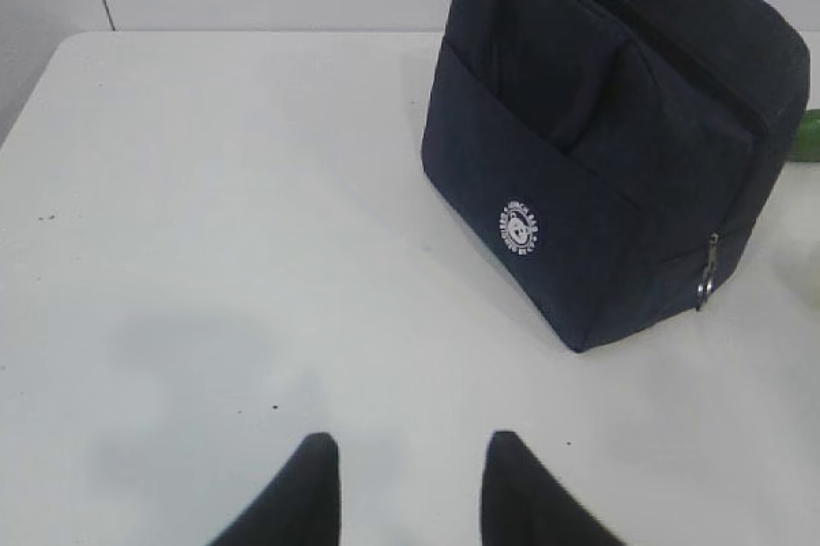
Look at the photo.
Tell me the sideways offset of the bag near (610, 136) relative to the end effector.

Right: 0.107 m.

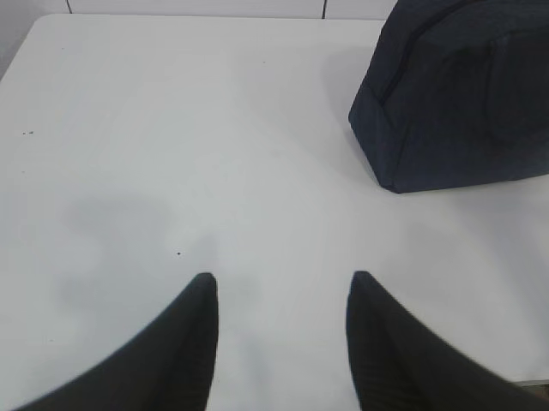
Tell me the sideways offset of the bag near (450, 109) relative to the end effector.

Right: 0.164 m.

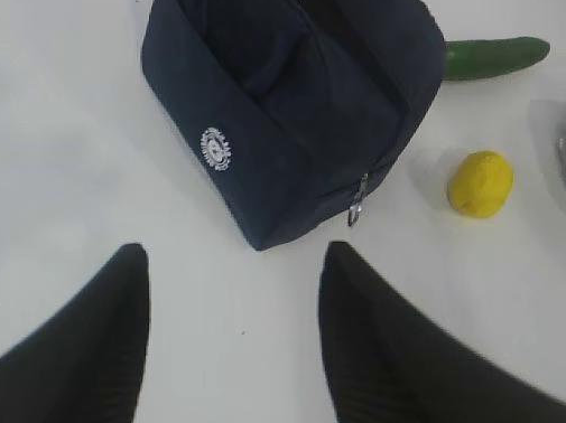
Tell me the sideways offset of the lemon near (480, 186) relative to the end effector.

Right: 0.216 m.

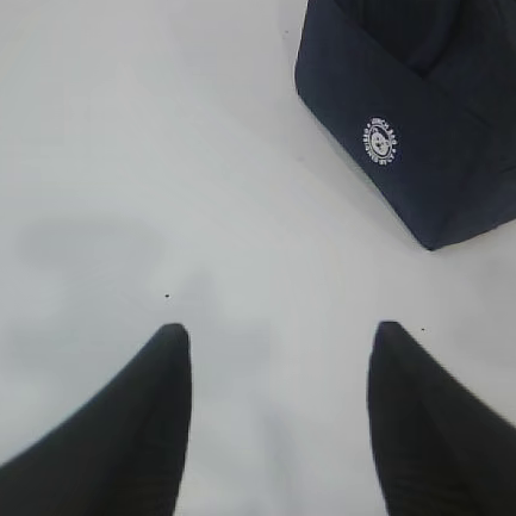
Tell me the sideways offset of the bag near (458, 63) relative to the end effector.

Right: 0.109 m.

